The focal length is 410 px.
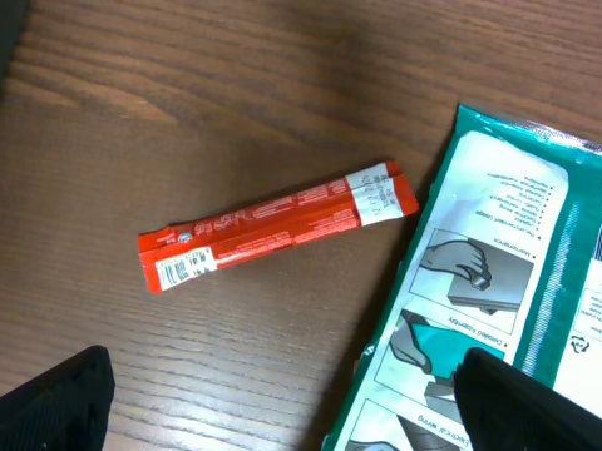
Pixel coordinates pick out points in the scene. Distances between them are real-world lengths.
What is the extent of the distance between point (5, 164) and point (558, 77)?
1.107ft

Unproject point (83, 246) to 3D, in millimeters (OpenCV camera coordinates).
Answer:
(-125, 12, 226)

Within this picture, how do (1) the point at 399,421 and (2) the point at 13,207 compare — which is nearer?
(1) the point at 399,421

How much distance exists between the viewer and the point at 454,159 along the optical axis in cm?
23.2

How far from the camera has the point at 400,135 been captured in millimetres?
247

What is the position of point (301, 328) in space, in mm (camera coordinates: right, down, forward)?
(0, 59, 231)

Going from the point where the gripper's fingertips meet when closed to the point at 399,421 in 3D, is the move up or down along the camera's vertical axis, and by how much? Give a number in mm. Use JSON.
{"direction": "down", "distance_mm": 59}

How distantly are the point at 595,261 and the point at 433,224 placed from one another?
79mm

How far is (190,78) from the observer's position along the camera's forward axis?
9.46 inches

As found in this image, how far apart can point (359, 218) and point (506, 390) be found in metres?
0.16

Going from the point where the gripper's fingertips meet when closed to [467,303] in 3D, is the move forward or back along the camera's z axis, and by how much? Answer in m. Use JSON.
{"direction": "forward", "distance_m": 0.110}

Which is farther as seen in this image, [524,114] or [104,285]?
[524,114]

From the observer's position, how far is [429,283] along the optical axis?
210 mm

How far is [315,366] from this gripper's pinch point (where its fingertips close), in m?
0.14

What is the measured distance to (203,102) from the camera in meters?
0.24

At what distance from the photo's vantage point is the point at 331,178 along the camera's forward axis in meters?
0.24

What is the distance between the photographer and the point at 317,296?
234 mm

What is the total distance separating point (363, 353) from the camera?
21.3 cm

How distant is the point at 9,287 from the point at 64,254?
1.40 inches

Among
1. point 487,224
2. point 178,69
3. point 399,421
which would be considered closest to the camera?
point 399,421

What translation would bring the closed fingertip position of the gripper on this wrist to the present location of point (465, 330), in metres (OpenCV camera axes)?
(0.085, 0.017, 0.106)

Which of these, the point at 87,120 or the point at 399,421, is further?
the point at 87,120

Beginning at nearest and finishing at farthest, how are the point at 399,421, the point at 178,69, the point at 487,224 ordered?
the point at 399,421, the point at 487,224, the point at 178,69

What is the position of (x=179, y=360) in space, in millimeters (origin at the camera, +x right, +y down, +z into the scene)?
(-68, 76, 225)

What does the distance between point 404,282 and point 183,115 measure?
0.515ft

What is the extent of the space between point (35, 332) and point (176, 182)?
0.12 m

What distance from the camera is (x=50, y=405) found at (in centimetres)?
7.1
